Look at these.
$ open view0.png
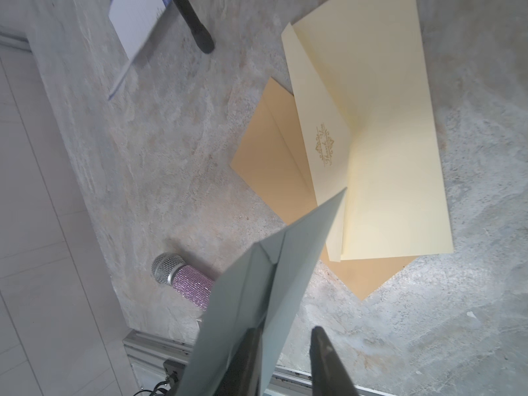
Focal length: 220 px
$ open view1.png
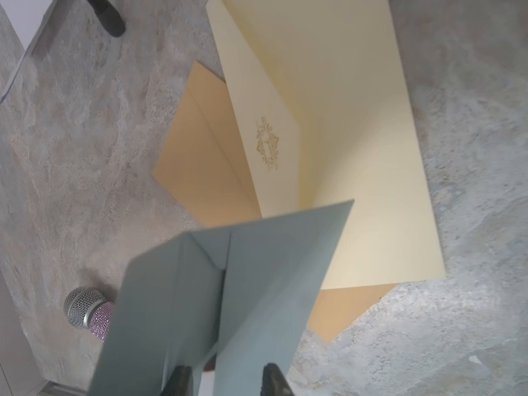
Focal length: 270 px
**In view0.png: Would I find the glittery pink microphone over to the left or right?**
left

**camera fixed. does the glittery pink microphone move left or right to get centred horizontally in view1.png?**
right

